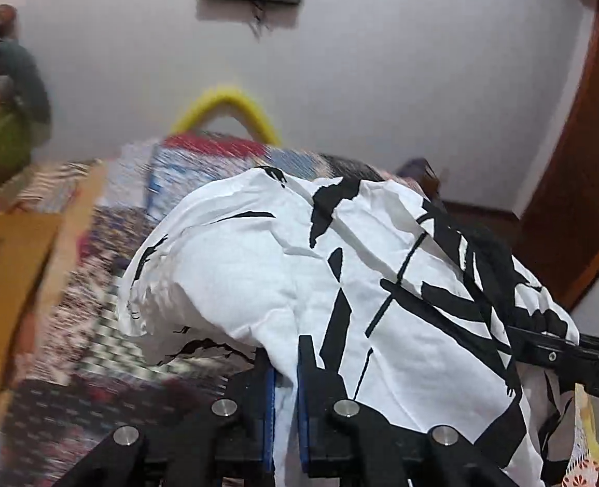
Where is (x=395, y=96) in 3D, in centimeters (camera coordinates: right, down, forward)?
(48.1, -73.4, 141.9)

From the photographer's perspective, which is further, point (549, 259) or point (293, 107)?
point (549, 259)

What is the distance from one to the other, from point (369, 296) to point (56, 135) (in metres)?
1.632

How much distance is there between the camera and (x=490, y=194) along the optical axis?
6.528ft

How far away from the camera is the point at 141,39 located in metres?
1.002

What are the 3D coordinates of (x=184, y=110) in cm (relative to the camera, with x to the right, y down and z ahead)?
(-49.9, -59.9, 126.3)

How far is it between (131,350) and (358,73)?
4.668 ft

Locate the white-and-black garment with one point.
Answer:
(283, 269)

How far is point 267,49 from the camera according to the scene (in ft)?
3.840

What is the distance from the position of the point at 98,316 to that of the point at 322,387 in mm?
397

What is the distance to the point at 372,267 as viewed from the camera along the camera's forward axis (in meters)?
0.175

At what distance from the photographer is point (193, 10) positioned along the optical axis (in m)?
0.984

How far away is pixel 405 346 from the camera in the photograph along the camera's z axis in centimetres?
15.3

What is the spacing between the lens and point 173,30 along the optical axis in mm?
1020

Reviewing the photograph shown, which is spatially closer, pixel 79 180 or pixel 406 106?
pixel 79 180

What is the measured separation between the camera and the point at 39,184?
2.091 feet

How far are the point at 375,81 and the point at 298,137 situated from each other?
46.9 cm

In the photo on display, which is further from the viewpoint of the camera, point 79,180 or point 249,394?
point 79,180
